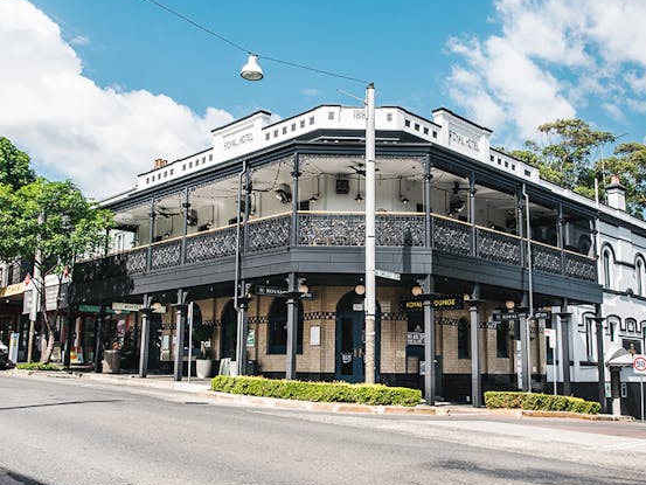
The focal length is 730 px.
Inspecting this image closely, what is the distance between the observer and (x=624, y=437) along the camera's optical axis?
13.6m

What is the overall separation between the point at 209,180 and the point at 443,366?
1007 cm

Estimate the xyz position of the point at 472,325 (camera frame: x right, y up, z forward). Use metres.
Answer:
(4.26, -2.36, 20.70)

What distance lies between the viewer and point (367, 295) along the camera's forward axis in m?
18.0

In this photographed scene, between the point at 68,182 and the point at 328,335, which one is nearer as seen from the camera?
the point at 328,335

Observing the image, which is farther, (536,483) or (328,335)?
(328,335)

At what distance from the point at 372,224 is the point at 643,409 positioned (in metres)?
21.3

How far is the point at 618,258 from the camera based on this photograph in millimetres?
33597

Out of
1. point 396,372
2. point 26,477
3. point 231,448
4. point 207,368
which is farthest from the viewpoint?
point 207,368

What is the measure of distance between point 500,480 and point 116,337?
3126 cm

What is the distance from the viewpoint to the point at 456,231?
69.5ft

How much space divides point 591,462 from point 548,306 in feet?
59.5

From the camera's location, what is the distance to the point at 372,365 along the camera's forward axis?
1801cm

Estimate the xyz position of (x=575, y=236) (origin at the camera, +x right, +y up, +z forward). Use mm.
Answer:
(11326, 257, 32283)

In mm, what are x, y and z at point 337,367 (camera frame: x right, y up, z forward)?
(470, -4084, 24065)

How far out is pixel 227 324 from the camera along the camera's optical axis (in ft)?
93.5

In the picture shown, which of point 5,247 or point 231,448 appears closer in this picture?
point 231,448

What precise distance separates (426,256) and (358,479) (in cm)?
1237

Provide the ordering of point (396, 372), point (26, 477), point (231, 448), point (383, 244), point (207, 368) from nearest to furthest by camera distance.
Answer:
point (26, 477)
point (231, 448)
point (383, 244)
point (396, 372)
point (207, 368)

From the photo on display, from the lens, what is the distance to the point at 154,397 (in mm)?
18950

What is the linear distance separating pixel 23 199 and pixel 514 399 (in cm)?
2116

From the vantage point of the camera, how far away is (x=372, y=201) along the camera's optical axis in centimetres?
1842

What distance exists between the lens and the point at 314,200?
2442cm
